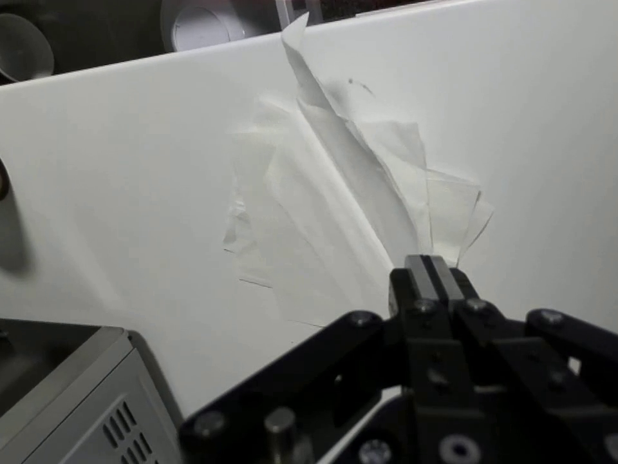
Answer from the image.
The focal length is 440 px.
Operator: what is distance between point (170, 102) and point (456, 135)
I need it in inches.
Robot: I get 9.1 in.
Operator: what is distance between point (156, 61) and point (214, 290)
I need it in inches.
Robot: I get 8.8 in.
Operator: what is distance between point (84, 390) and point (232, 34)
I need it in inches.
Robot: I get 15.8 in.
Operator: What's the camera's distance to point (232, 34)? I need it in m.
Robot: Its depth is about 0.483 m.
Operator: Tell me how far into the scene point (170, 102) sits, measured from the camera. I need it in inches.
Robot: It's about 14.7 in away.
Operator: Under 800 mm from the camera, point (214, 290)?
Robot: yes
